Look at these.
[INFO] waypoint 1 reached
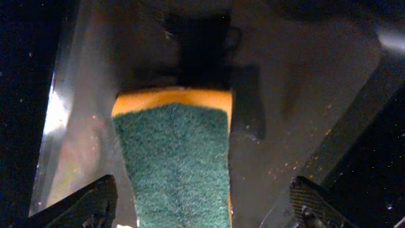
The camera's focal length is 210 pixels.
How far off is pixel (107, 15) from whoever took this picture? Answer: about 9.3 cm
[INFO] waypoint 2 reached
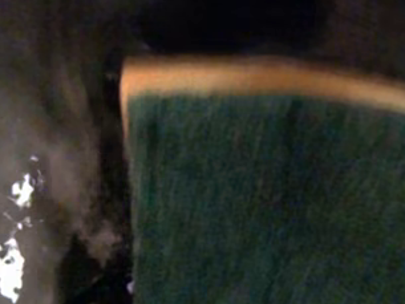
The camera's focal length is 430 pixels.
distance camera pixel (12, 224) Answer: about 9.4 cm
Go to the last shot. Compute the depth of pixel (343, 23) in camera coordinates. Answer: about 8.1 cm
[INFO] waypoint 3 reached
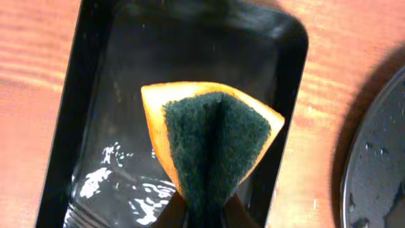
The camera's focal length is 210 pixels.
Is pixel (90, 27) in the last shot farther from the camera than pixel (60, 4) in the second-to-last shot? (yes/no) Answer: yes
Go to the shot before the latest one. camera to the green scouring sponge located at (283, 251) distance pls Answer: about 6.8 cm
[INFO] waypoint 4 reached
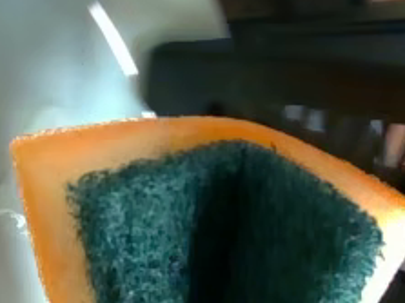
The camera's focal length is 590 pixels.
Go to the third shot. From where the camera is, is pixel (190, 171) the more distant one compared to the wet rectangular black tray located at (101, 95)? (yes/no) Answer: no
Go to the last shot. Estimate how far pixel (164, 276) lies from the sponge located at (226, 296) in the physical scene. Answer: about 0.8 cm
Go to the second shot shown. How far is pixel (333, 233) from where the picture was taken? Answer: about 6.6 cm
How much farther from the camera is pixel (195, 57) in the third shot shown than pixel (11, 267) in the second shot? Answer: 11.0 cm
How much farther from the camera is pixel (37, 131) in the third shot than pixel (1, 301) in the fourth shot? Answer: 9.3 cm
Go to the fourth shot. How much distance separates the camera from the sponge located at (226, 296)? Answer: about 7.2 cm
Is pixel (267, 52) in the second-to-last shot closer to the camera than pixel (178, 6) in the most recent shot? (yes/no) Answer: no
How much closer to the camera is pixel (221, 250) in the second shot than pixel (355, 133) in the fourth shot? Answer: 3.0 cm
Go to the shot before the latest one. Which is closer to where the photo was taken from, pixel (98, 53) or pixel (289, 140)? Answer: pixel (98, 53)
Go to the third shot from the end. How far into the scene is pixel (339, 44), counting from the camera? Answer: about 8.2 cm
